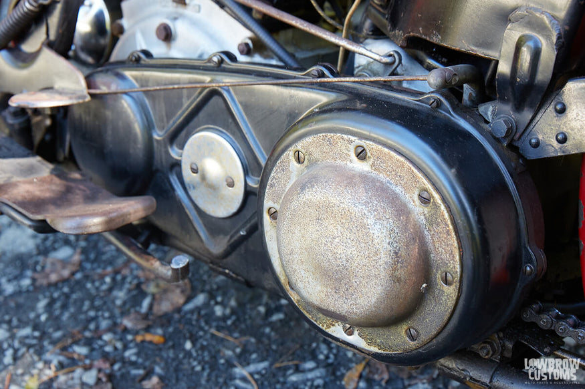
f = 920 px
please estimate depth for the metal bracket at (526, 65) 78.0 centimetres
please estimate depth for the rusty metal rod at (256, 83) 91.0 centimetres
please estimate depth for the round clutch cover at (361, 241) 81.5 centimetres
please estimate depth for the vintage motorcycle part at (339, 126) 83.1 centimetres
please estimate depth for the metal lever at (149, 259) 102.9 centimetres
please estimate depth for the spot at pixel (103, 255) 140.3 centimetres
